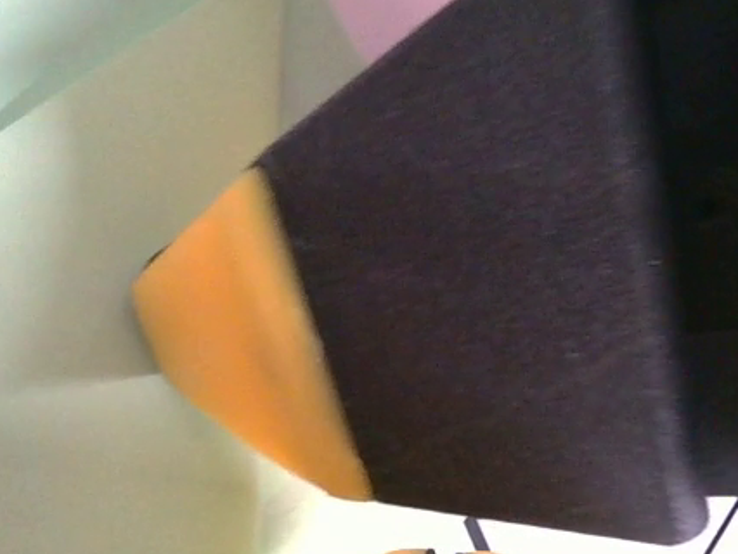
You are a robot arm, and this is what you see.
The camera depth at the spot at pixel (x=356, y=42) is 123 mm.
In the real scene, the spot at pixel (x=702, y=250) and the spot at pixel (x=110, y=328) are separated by 74 mm, point to point.
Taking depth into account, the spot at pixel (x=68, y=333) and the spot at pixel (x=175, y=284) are 21 mm apart.
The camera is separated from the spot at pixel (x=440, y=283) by 60 mm.
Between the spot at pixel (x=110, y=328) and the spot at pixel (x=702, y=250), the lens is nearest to the spot at pixel (x=702, y=250).
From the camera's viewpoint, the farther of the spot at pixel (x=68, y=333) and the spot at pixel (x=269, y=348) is the spot at pixel (x=68, y=333).
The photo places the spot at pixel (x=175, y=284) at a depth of 80 mm.
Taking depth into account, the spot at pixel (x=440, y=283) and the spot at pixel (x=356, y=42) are 76 mm apart.
